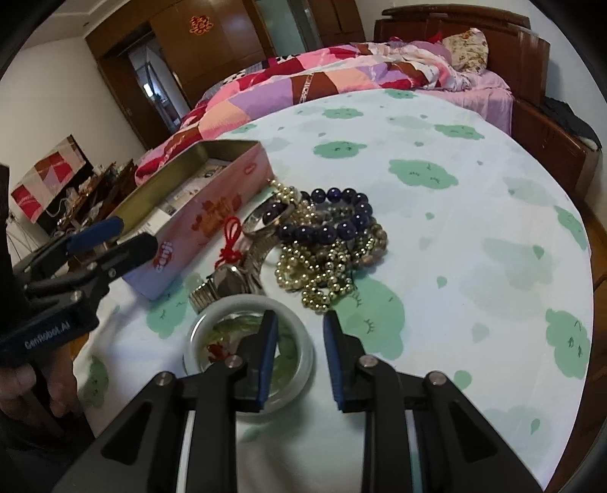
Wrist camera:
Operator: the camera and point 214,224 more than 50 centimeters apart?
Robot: No.
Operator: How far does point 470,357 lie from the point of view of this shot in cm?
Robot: 9.2 centimeters.
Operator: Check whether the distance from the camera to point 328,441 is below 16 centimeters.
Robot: Yes.
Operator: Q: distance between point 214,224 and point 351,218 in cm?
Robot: 13.3 centimeters.
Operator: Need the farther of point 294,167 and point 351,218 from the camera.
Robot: Point 294,167.
